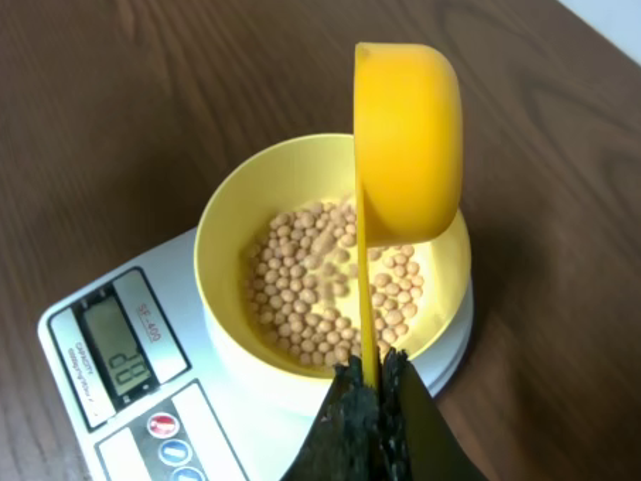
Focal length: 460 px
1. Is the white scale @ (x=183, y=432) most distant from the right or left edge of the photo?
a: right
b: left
a
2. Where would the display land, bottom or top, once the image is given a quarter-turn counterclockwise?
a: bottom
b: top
a
